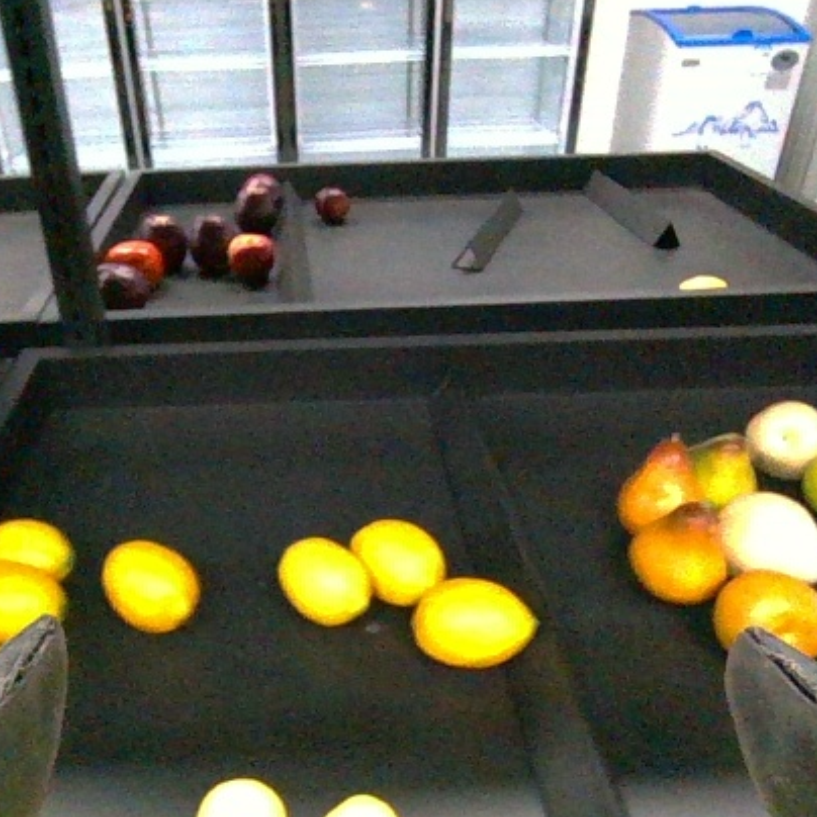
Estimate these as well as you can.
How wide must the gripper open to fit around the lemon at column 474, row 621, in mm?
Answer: 79
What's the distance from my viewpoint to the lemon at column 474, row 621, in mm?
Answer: 608
